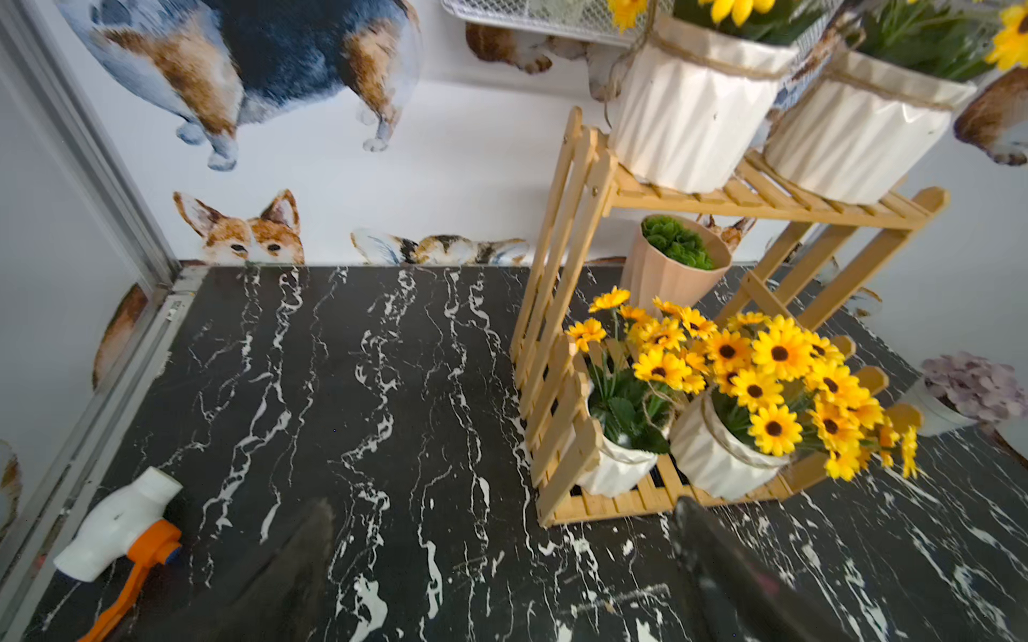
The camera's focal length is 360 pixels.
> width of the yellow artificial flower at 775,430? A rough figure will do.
3 cm
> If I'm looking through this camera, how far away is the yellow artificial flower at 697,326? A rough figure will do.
31 cm
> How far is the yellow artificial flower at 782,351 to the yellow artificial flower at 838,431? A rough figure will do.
8 cm
